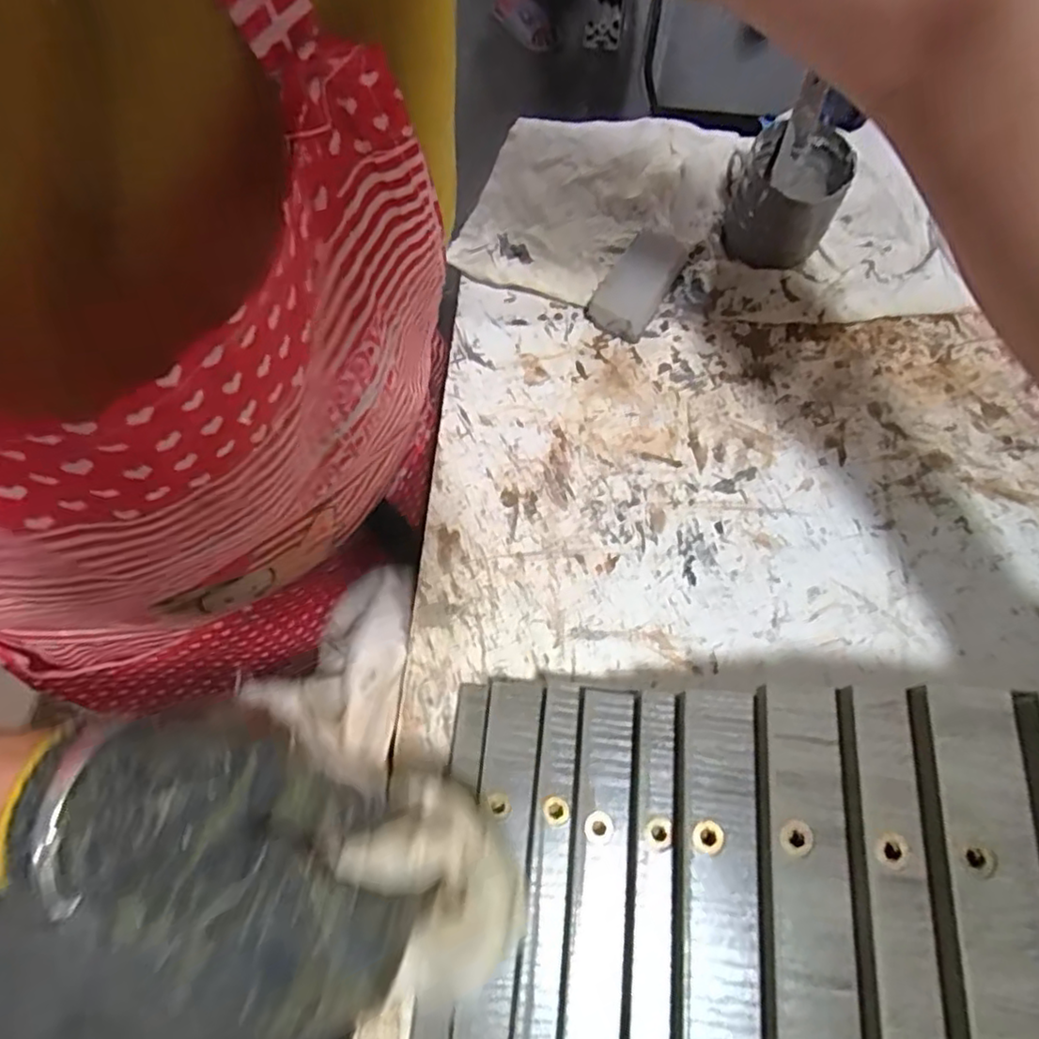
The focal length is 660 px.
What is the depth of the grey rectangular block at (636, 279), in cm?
41.1
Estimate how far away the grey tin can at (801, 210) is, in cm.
42.6
